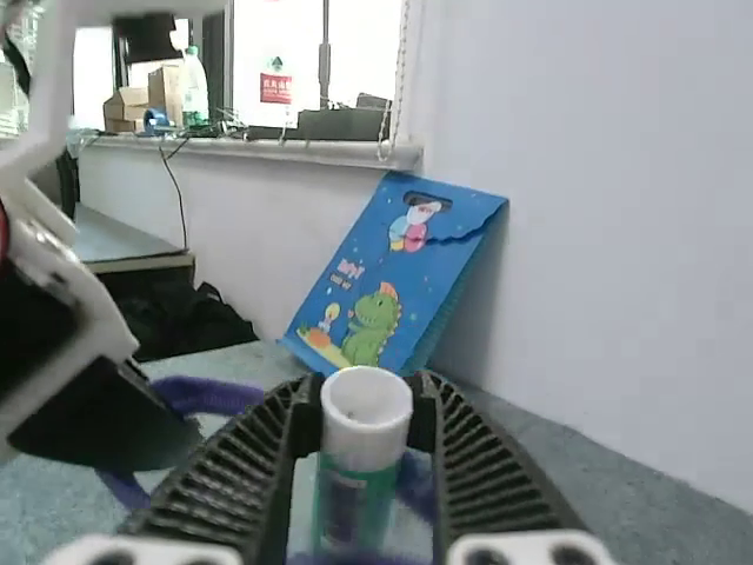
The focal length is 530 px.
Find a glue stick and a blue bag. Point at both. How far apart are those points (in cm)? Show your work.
Glue stick: pixel (362, 439), depth ≈ 11.1 cm
Blue bag: pixel (394, 277), depth ≈ 59.4 cm
Difference in the image plane ≈ 4.1 cm
Depth difference = 59.4 - 11.1 = 48.3 cm
Distance = √(difference in the image plane² + depth difference²) = √(4.1² + 48.3²) = 48.5 cm
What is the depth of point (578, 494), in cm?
42.6
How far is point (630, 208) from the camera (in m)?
0.462
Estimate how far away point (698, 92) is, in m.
0.416
